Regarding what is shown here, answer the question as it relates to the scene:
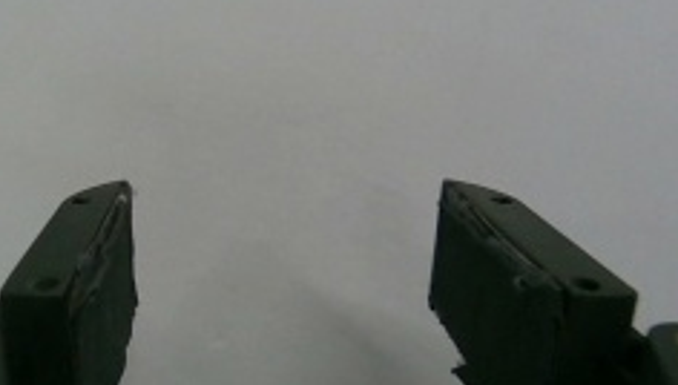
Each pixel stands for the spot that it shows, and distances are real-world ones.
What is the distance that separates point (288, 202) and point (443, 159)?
4.0cm

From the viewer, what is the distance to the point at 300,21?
0.171 m

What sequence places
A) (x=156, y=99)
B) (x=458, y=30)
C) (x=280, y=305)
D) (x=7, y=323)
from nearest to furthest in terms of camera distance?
1. (x=7, y=323)
2. (x=280, y=305)
3. (x=156, y=99)
4. (x=458, y=30)

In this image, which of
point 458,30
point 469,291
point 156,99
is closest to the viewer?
point 469,291

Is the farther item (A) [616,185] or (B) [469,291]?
(A) [616,185]

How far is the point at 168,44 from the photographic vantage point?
15.9 centimetres

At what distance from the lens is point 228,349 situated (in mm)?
120

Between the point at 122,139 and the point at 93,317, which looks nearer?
the point at 93,317

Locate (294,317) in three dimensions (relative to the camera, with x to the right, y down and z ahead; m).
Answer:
(-0.009, 0.025, 0.126)

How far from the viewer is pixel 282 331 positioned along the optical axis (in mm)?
124

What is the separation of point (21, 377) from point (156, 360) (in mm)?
55

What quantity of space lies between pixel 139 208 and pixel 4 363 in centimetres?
7.7

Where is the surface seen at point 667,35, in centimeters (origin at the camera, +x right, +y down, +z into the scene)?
(9.1, -4.4, 19.4)

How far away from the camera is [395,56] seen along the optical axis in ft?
0.560

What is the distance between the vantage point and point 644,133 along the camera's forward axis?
0.171 meters

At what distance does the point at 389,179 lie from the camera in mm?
149

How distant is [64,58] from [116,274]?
0.092m

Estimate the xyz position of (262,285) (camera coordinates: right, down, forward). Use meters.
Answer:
(-0.016, 0.019, 0.128)

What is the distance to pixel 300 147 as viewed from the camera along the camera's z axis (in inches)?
5.85

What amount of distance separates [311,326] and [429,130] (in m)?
0.060

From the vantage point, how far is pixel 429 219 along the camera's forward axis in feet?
0.476

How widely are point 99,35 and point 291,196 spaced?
68 mm
